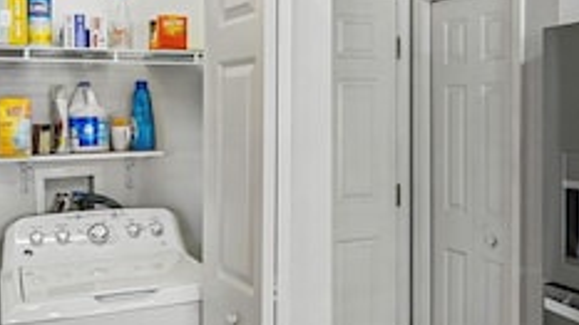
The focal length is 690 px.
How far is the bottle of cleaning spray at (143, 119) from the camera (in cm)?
276.6
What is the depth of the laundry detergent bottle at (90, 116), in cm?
265.8
